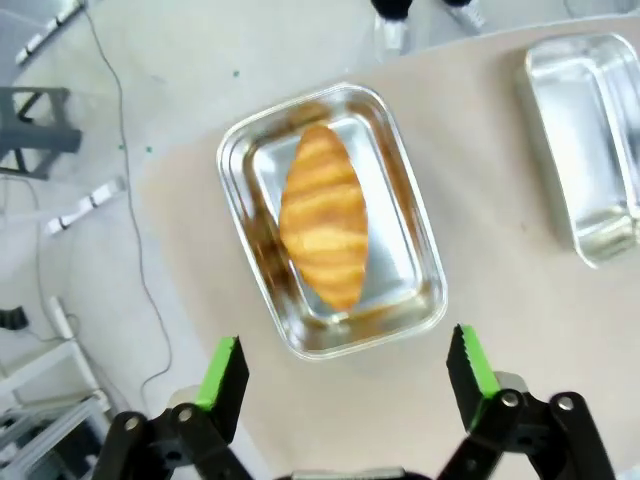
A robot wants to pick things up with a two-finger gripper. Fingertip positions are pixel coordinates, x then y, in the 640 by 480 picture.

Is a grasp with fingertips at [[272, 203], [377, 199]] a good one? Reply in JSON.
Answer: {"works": true}

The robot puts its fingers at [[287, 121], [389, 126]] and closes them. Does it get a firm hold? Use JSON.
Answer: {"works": false, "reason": "off_balance"}

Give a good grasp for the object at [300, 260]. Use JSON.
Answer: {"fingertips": [[272, 214], [379, 212]]}

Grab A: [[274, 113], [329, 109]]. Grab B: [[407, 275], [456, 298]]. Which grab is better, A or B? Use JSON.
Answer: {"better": "B", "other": "too_narrow"}

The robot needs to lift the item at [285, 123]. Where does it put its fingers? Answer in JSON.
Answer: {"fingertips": [[239, 273], [290, 235]]}

